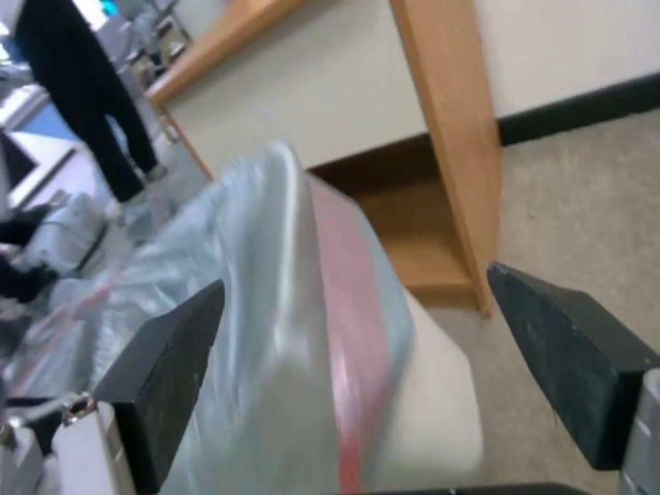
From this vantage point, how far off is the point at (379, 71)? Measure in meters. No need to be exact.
Maybe 0.36 meters.
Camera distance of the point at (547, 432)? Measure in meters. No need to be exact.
Around 0.42 meters.
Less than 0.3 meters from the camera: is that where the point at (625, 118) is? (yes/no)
No.
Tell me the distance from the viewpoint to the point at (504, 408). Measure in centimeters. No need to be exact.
46 centimeters.
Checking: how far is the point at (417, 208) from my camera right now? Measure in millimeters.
About 634 millimeters.
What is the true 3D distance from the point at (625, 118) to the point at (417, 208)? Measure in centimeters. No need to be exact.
I get 39 centimeters.
